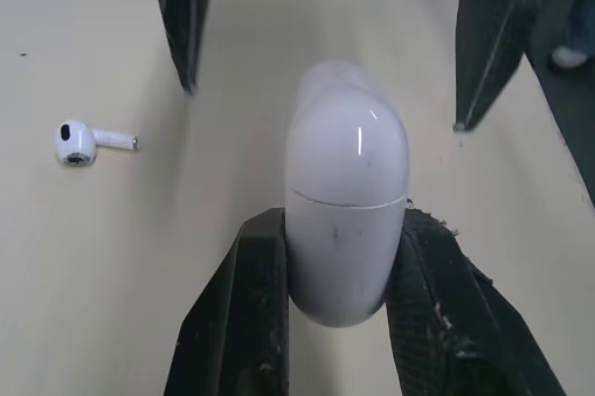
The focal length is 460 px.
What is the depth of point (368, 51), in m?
0.241
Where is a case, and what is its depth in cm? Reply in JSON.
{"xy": [346, 198], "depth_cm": 6.8}
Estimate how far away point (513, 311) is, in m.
0.064
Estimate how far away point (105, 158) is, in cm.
17.5
